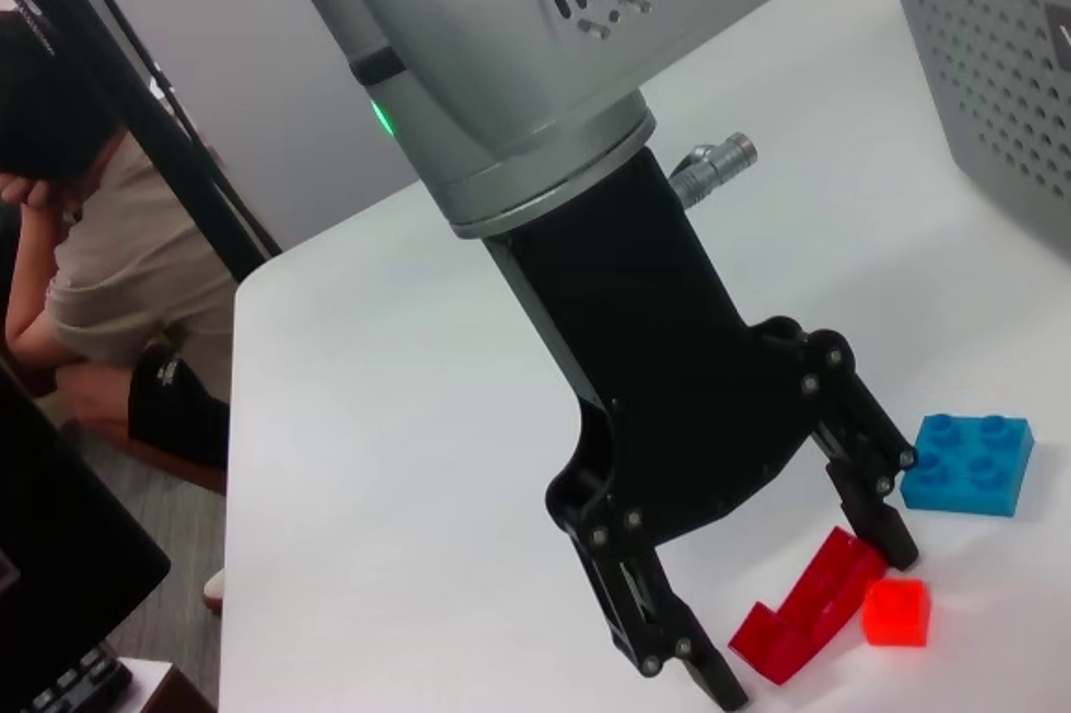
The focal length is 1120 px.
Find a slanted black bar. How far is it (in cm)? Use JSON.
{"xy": [110, 56], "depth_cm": 96.6}
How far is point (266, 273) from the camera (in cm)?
71.0
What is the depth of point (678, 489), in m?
0.27
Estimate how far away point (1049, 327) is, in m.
0.38
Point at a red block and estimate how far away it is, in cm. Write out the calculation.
Location: (812, 600)
Endpoints: (750, 666), (869, 546)
Span in pixels = sqrt((869 - 750)^2 + (666 - 546)^2) = 169 px
True span ≈ 4.8 cm
Distance from the camera = focal length * true span / span in pixels = 1120 * 4.8 / 169 = 31.8 cm
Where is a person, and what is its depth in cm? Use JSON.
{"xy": [73, 240], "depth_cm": 136.0}
